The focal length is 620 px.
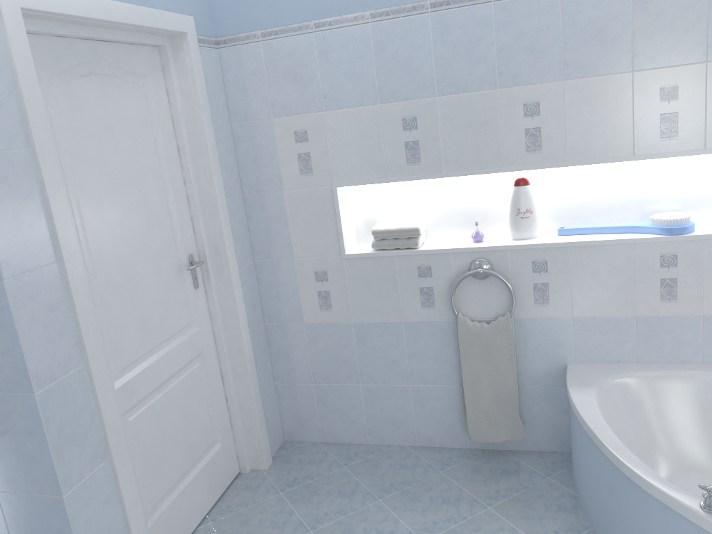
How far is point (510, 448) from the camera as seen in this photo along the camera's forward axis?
295 cm

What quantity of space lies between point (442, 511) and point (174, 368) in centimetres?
127

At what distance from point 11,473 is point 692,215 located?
8.91ft

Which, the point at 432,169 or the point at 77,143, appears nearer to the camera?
the point at 77,143

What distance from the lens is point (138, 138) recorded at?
7.92 feet

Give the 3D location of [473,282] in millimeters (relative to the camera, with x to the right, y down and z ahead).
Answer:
(527, 70, 2775)

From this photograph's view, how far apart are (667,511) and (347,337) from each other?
157 cm

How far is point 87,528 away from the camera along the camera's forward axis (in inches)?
74.8

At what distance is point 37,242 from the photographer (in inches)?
69.5

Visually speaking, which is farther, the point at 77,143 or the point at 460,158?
the point at 460,158

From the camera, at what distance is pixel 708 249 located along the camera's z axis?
2471 mm

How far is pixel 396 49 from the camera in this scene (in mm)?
2592

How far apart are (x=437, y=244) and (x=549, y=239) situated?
0.50 metres

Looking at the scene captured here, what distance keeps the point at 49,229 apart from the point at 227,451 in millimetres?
1534

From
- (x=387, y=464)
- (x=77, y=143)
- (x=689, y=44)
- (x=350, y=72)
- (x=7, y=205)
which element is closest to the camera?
(x=7, y=205)

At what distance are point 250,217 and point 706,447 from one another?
2215 mm

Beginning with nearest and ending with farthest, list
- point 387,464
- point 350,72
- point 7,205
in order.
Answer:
point 7,205 → point 350,72 → point 387,464

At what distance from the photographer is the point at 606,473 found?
2158 mm

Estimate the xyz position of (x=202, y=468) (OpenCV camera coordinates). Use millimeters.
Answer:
(-679, 891, 2730)

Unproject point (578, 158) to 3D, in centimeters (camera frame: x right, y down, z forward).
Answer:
(91, -44, 251)

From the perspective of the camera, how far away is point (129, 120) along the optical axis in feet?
7.76

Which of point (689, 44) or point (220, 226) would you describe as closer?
point (689, 44)

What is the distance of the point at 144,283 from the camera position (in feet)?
7.89
